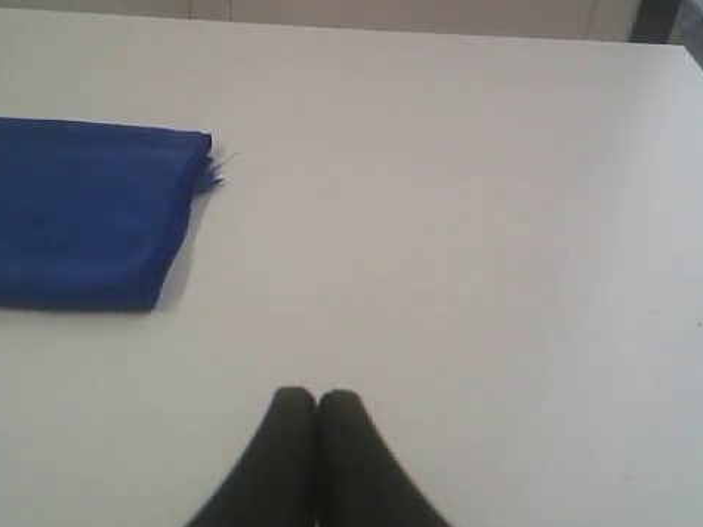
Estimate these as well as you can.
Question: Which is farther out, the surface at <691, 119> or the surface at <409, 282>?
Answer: surface at <691, 119>

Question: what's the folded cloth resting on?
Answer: The folded cloth is lying on the pale tabletop.

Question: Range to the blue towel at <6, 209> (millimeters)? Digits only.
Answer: 415

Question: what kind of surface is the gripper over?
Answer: A plain whitish tabletop

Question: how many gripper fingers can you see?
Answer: Two

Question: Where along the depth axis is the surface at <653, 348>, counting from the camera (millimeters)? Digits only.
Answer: 366

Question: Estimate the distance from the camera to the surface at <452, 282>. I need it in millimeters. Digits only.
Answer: 401

